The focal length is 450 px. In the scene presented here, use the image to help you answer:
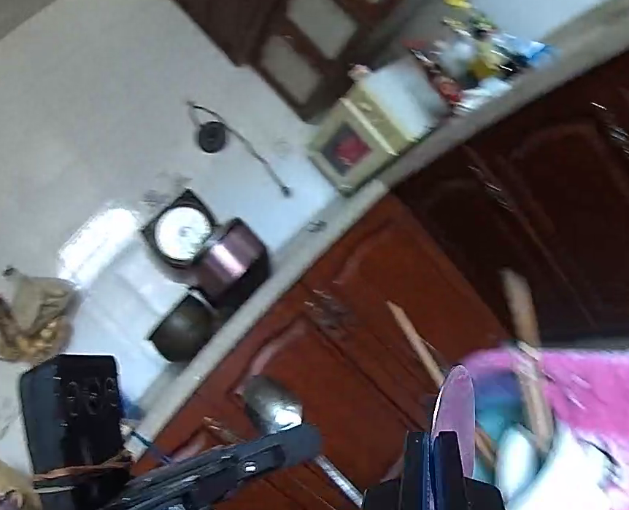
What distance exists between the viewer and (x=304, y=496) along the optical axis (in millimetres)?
1177

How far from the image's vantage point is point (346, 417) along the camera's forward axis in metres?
1.256

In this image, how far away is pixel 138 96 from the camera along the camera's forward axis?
6.009 ft

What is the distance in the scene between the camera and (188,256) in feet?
5.281

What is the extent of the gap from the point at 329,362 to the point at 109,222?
3.557 ft

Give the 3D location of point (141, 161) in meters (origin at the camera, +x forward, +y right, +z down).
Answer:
(1.784, -0.739, -0.409)

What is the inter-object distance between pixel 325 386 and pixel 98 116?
1508 mm

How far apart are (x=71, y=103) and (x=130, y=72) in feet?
0.991

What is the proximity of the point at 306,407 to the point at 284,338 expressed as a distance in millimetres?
206

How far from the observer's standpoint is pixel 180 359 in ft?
4.450

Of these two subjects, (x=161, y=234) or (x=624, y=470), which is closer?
(x=624, y=470)

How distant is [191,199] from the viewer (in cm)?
165.7

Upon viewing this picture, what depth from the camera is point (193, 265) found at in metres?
1.356

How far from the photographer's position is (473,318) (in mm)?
1462

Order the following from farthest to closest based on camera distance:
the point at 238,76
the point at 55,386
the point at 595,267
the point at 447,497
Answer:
the point at 238,76 > the point at 595,267 > the point at 55,386 > the point at 447,497

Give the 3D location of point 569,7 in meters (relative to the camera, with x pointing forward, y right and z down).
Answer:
(1.086, 0.715, -0.818)

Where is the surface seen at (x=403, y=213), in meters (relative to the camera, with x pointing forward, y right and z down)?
(1.445, 0.286, -0.136)

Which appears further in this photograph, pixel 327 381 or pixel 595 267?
pixel 327 381

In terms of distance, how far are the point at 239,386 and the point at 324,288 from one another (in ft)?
1.223

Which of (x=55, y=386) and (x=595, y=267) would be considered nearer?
(x=55, y=386)

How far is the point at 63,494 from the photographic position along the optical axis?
0.175 meters

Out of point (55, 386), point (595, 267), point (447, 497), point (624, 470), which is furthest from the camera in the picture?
point (595, 267)

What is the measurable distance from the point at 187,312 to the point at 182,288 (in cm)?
38.0
